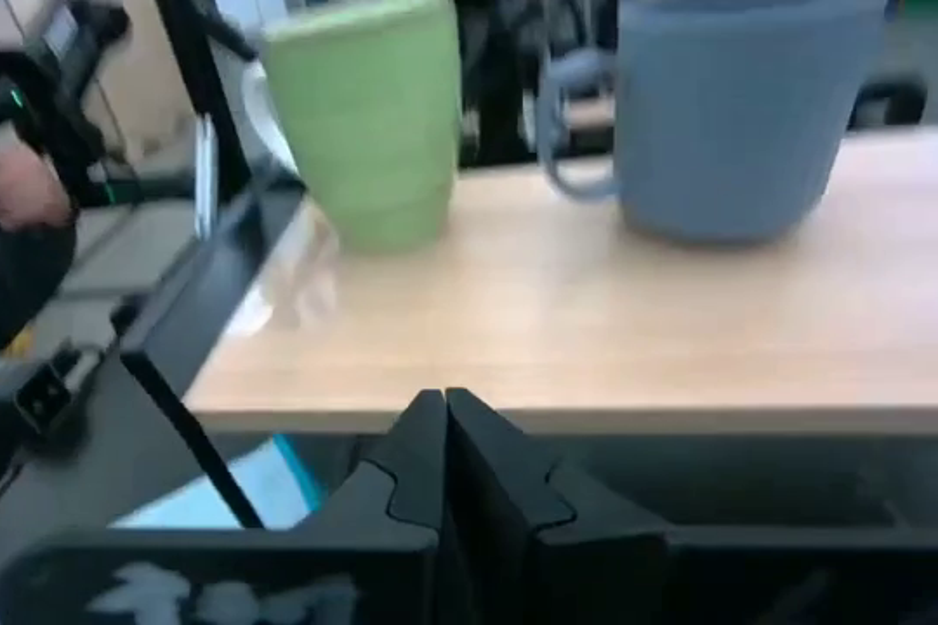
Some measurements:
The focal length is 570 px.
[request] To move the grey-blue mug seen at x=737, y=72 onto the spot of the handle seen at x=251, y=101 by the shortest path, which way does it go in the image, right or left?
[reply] left
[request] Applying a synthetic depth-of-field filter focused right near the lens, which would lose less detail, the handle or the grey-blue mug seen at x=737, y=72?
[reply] the grey-blue mug
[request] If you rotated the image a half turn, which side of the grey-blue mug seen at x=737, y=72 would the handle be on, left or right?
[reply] right
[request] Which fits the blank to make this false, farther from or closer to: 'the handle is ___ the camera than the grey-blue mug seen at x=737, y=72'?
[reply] closer to
